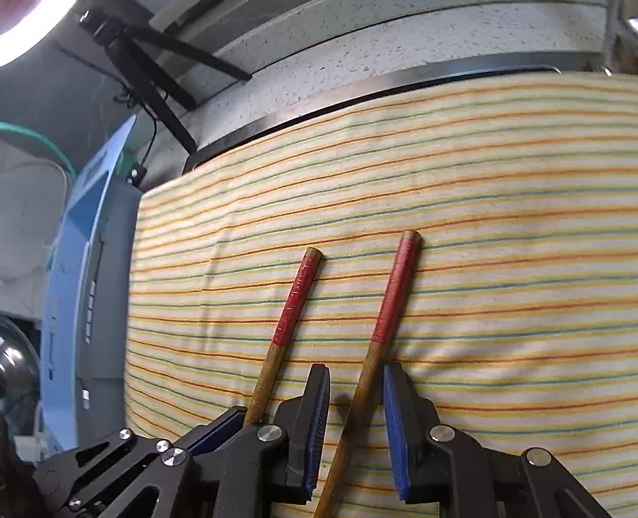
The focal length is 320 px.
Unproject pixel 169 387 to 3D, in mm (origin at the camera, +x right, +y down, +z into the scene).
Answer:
(-101, 81, 180)

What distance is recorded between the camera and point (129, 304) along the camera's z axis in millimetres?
227

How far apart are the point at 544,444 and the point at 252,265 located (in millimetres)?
157

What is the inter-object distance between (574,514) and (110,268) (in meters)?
0.307

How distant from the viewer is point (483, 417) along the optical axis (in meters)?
0.089

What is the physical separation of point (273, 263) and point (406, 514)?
0.131 metres

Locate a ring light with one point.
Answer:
[5,2]

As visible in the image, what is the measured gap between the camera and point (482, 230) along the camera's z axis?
11.0 cm

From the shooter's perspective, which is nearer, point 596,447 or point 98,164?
point 596,447

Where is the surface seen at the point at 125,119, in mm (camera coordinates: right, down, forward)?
(-294, -215, 380)

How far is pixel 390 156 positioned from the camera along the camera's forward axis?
0.143 metres

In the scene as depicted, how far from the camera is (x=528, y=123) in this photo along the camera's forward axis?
0.111m

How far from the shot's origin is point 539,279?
94mm

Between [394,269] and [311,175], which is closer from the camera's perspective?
[394,269]

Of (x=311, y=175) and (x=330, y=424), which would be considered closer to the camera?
(x=330, y=424)

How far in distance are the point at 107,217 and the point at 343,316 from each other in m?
0.225

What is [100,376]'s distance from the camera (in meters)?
0.201

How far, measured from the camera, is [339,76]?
0.788 ft
